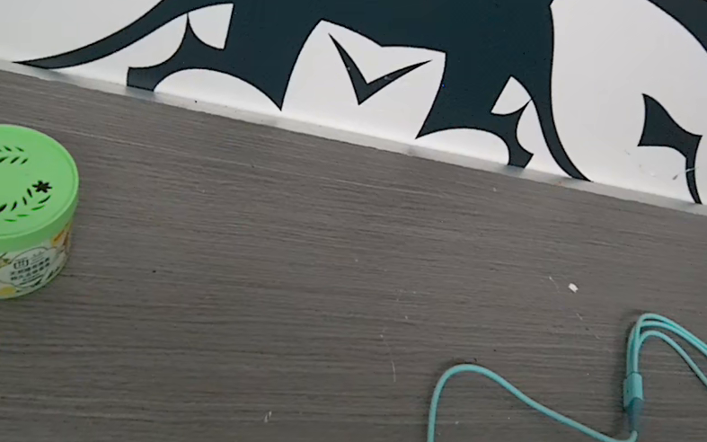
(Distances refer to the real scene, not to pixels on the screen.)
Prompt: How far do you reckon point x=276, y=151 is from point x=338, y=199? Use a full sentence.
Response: A string stretched from point x=276, y=151 to point x=338, y=199 would measure 5.8 cm.

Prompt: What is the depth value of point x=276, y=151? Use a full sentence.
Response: Point x=276, y=151 appears at a camera distance of 44.7 cm.

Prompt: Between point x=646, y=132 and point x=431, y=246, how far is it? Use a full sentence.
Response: The actual distance between point x=431, y=246 and point x=646, y=132 is close to 27.4 cm.

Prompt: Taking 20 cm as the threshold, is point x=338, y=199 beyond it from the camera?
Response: Yep.

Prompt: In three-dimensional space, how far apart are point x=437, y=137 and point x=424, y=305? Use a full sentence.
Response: Point x=437, y=137 and point x=424, y=305 sit about 18.4 cm from each other.

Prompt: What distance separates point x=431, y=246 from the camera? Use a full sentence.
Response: The estimated depth of point x=431, y=246 from the camera is 44.6 cm.

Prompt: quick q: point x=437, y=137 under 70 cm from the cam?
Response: Yep.

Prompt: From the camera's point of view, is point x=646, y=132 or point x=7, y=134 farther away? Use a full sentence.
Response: Ranking point x=7, y=134 and point x=646, y=132 by depth, the farther comes out as point x=646, y=132.

